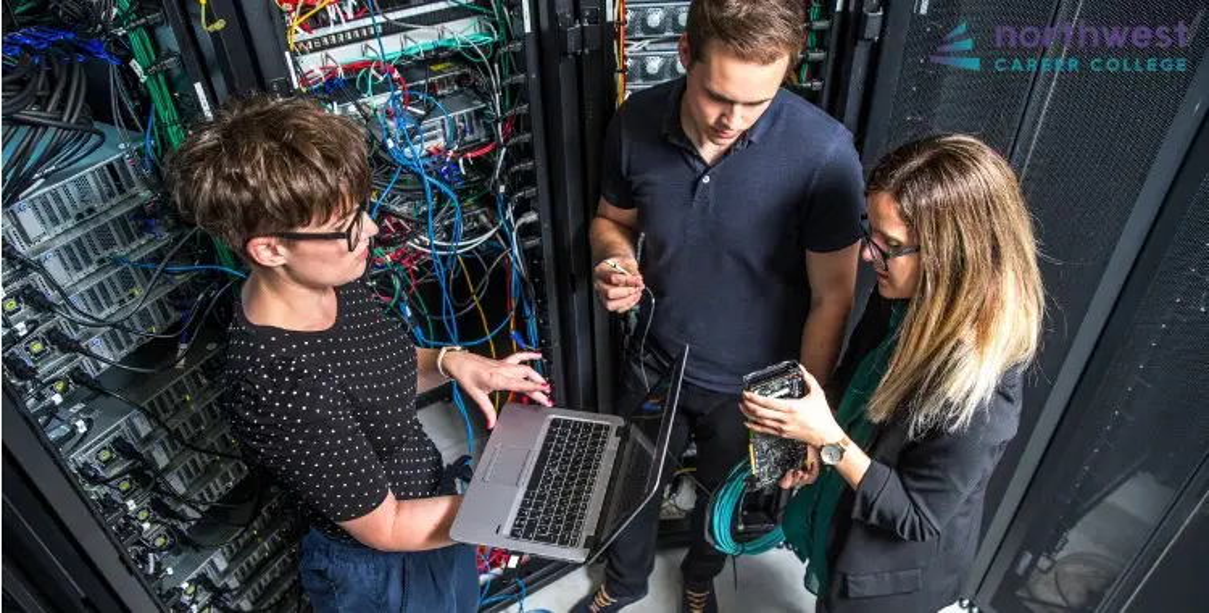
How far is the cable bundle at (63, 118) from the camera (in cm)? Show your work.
Edge pixels: (11, 31), (7, 209)
Real size ≈ 28.9 cm
Size in the image = √((11 - 7)² + (209 - 31)²) = 178 px
Focal length ≈ 760 px
Depth = focal length × real size / size in the image = 760 × 28.9 / 178 = 123.4 cm
